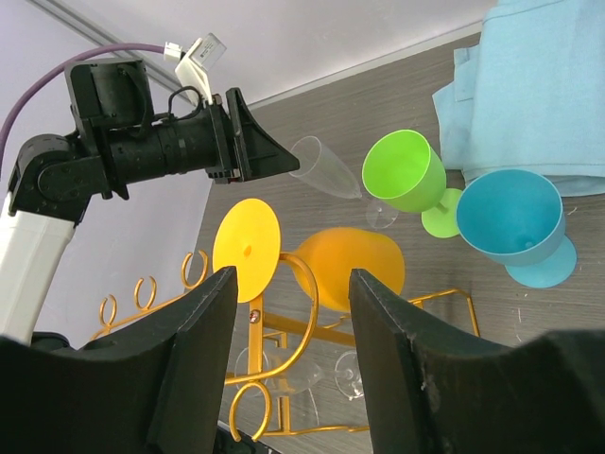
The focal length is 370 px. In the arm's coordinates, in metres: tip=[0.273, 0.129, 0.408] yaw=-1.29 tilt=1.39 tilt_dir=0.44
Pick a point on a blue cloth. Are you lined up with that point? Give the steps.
Blue cloth: at (522, 106)
Going straight down, the gripper lands at: (515, 364)
Error right in the picture ≈ 0.088 m
Error up in the picture ≈ 0.288 m
Picture right, in the arm's axes = (cos(yaw), sin(yaw)) = (cos(-1.29), sin(-1.29)) = (0.277, -0.961)
Picture up, in the arm's axes = (-sin(yaw), cos(yaw)) = (0.961, 0.277)
Move = error right × picture right + error up × picture up = 0.088 × (0.277, -0.961) + 0.288 × (0.961, 0.277) = (0.301, -0.005) m
Target = tip + move = (0.273, 0.129) + (0.301, -0.005) = (0.574, 0.124) m
Length of the move = √(0.301² + (-0.005)²) = 0.301 m
Lined up (within 0.02 m)? 0.301 ≥ 0.02, so no
